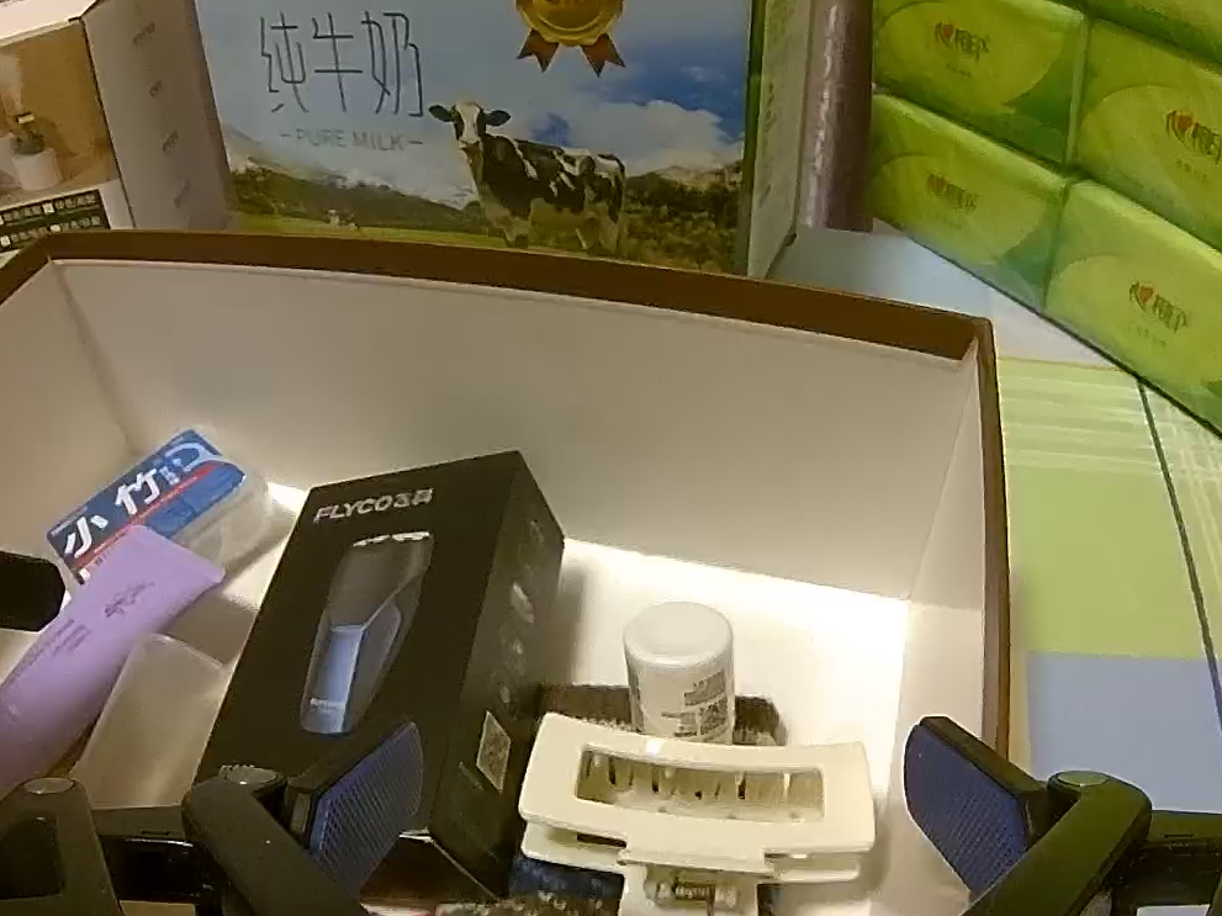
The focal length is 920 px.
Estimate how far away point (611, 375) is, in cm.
26.2
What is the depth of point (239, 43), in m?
0.336
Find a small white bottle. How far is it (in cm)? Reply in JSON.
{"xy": [676, 649], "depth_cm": 21.3}
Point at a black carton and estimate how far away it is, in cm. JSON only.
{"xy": [408, 599], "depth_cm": 23.2}
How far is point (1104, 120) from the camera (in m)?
0.321
